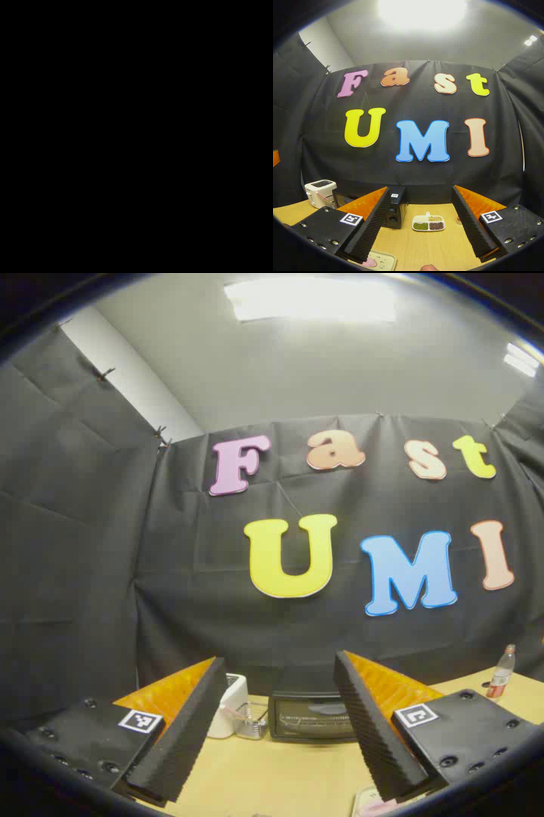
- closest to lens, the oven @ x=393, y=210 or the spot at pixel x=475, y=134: The oven @ x=393, y=210
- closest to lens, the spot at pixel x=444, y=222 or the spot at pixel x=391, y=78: The spot at pixel x=444, y=222
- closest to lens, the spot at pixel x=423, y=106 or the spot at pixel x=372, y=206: The spot at pixel x=372, y=206
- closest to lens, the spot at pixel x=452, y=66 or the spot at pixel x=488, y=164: The spot at pixel x=488, y=164
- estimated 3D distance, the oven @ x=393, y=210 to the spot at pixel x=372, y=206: 381 millimeters
